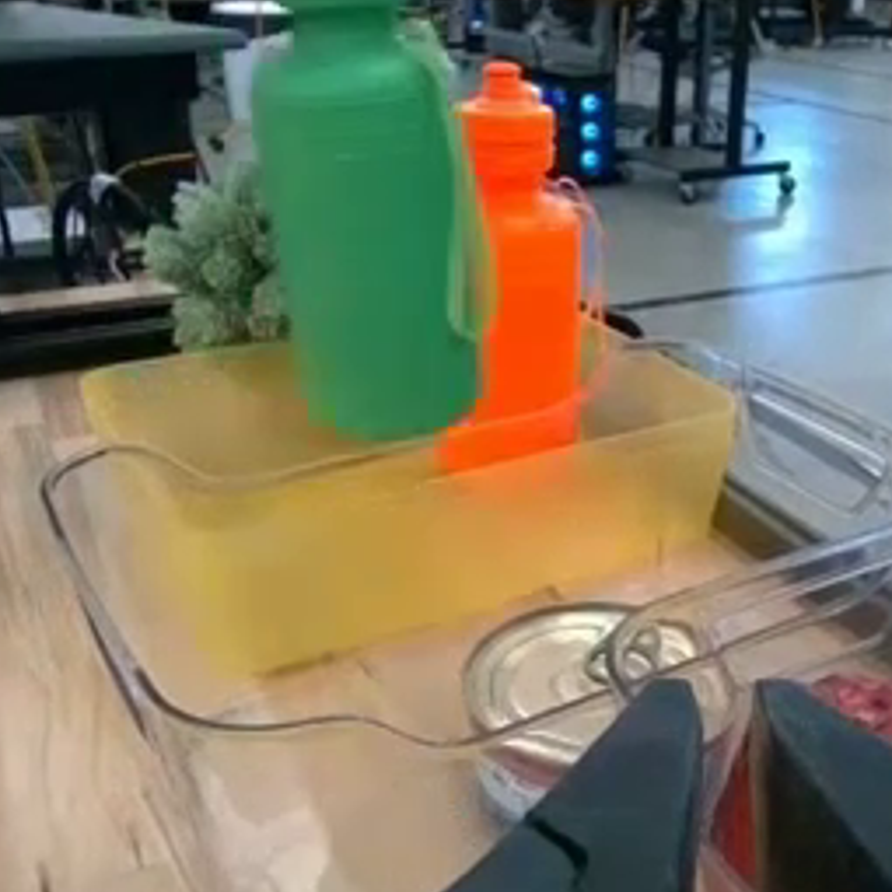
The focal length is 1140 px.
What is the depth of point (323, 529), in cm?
41.5
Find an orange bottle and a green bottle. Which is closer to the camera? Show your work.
Orange bottle: at (519, 421), depth ≈ 55.0 cm
Green bottle: at (362, 169), depth ≈ 39.0 cm
Comparison: 39.0 < 55.0
Closer: green bottle
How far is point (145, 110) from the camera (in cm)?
112.8
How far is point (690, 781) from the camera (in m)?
0.084
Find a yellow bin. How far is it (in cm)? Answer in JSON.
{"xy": [316, 543], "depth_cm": 41.6}
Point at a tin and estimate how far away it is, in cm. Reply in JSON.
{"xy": [533, 669], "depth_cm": 36.4}
